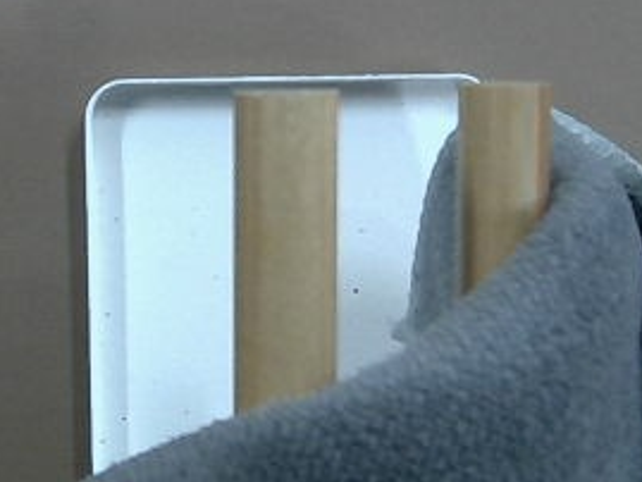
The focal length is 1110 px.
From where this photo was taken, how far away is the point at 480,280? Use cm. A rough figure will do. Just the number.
16
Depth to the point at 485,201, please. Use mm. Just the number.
164
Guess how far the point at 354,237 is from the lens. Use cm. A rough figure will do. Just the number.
30
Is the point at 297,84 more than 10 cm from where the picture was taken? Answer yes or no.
Yes.
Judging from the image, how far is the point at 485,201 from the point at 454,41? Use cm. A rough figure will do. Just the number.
14
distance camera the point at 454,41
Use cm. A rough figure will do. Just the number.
30
